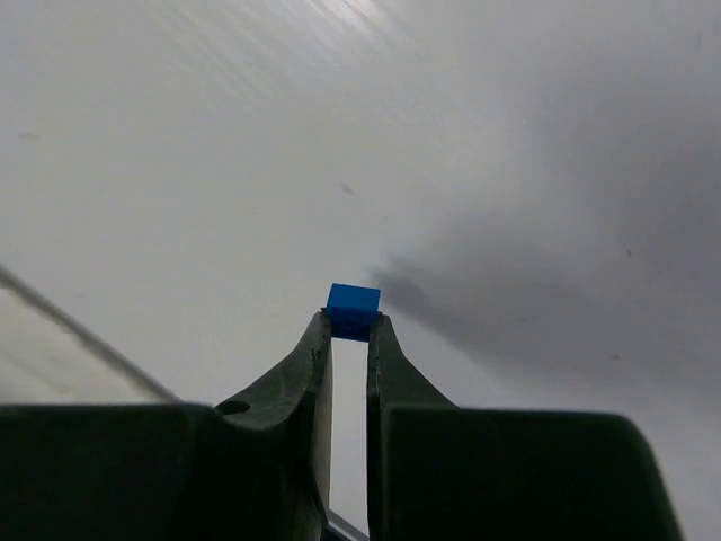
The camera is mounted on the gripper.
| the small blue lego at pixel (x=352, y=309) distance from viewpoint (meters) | 0.136 |
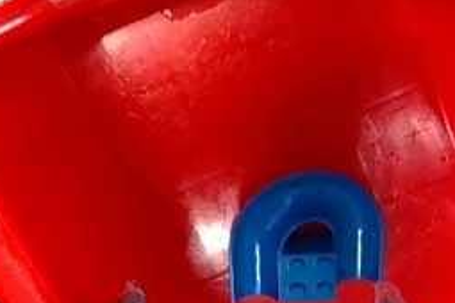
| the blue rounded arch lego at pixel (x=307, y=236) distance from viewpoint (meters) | 0.210 |
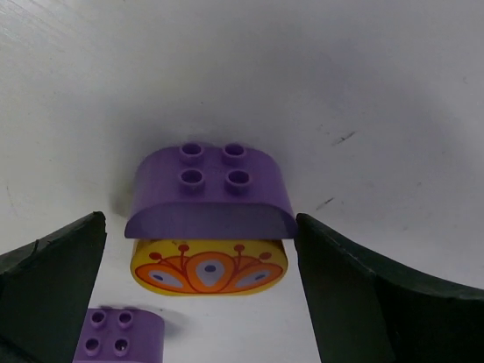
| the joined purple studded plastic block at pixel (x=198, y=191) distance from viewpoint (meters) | 0.118 |
